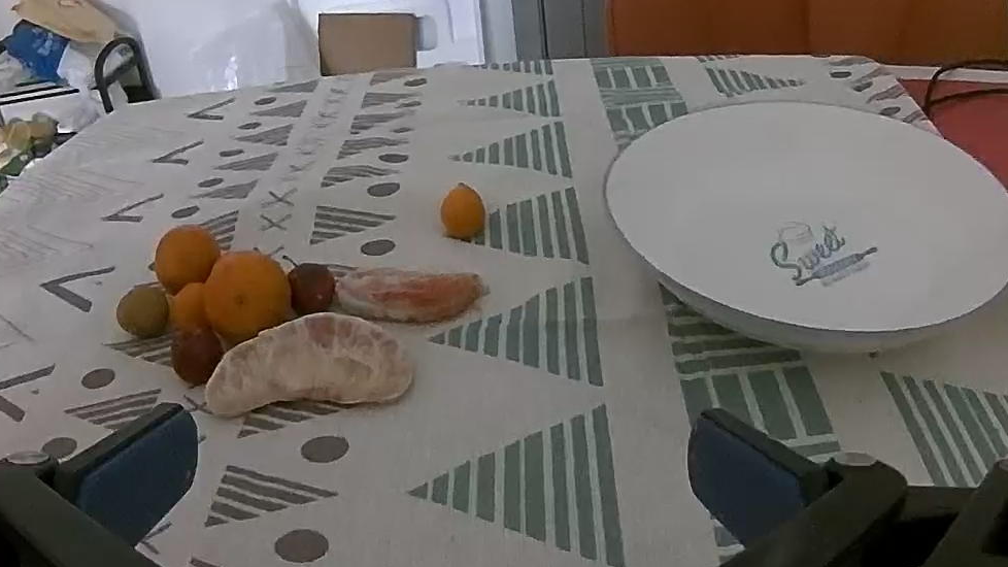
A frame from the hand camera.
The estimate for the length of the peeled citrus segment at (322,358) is 83 millimetres.
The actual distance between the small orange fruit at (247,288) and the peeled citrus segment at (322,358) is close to 51 millimetres.
